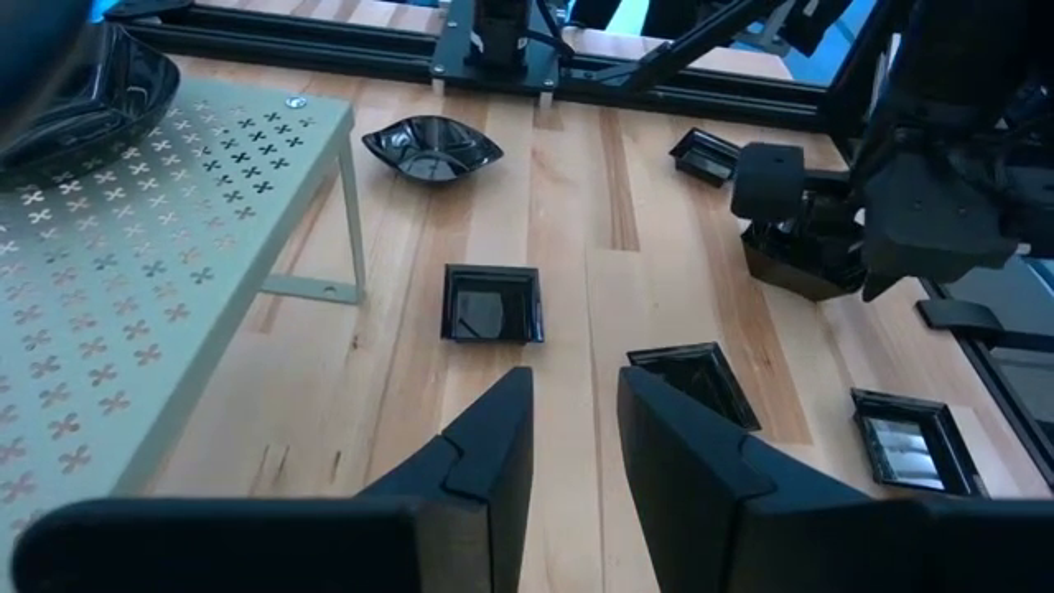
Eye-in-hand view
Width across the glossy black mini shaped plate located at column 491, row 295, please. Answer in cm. 6.2 cm or so.
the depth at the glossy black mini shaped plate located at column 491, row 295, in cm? About 35.1 cm.
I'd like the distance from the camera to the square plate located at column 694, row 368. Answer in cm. Around 33.1 cm.
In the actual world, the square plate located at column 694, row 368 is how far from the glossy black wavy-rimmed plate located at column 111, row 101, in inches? It comes to 12.3 in.
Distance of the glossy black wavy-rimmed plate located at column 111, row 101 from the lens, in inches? That's 7.7 in.
